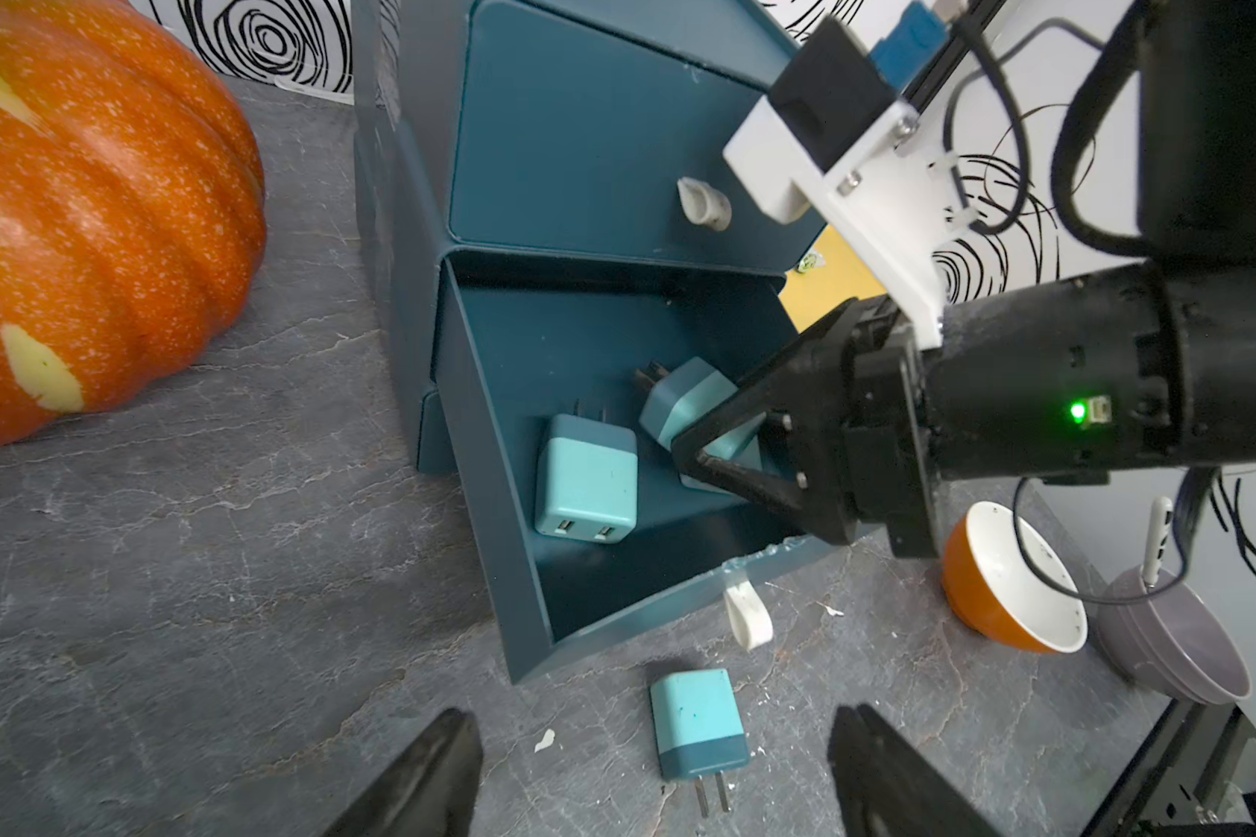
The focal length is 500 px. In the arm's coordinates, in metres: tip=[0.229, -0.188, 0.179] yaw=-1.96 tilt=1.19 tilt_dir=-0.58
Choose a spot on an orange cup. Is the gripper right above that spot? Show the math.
Orange cup: at (984, 583)
Where the gripper would land: (482, 812)
Gap right in the picture ≈ 0.326 m
Gap up in the picture ≈ 0.137 m
Picture right, in the arm's axes = (cos(yaw), sin(yaw)) = (cos(-1.96), sin(-1.96)) = (-0.379, -0.925)
Picture up, in the arm's axes = (-sin(yaw), cos(yaw)) = (0.925, -0.379)
Move = gap right · picture right + gap up · picture up = 0.326 · (-0.379, -0.925) + 0.137 · (0.925, -0.379) = (0.003, -0.353) m
Goal = tip + move = (0.229, -0.188) + (0.003, -0.353) = (0.232, -0.541) m
Length of the move = √(0.003² + (-0.353)²) = 0.353 m
Lined up (within 0.02 m)? 0.353 ≥ 0.02, so no
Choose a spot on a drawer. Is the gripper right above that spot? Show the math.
Drawer: at (547, 338)
Where the gripper would land: (482, 812)
Gap right in the picture ≈ -0.021 m, after correcting for the viewing angle (in raw pixels, the point is right of the landing spot)
Gap up in the picture ≈ 0.193 m
Picture right, in the arm's axes = (cos(yaw), sin(yaw)) = (cos(-1.96), sin(-1.96)) = (-0.379, -0.925)
Picture up, in the arm's axes = (-sin(yaw), cos(yaw)) = (0.925, -0.379)
Move = gap right · picture right + gap up · picture up = -0.021 · (-0.379, -0.925) + 0.193 · (0.925, -0.379) = (0.186, -0.054) m
Goal = tip + move = (0.229, -0.188) + (0.186, -0.054) = (0.415, -0.242) m
Length of the move = √(0.186² + (-0.054)²) = 0.194 m
Lined up (within 0.02 m)? 0.194 ≥ 0.02, so no
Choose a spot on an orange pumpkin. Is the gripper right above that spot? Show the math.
Orange pumpkin: at (104, 226)
Where the gripper would land: (482, 812)
Gap right in the picture ≈ -0.184 m
Gap up in the picture ≈ 0.150 m
Picture right, in the arm's axes = (cos(yaw), sin(yaw)) = (cos(-1.96), sin(-1.96)) = (-0.379, -0.925)
Picture up, in the arm's axes = (-sin(yaw), cos(yaw)) = (0.925, -0.379)
Move = gap right · picture right + gap up · picture up = -0.184 · (-0.379, -0.925) + 0.150 · (0.925, -0.379) = (0.208, 0.113) m
Goal = tip + move = (0.229, -0.188) + (0.208, 0.113) = (0.437, -0.075) m
Length of the move = √(0.208² + 0.113²) = 0.237 m
Lined up (within 0.02 m)? 0.237 ≥ 0.02, so no
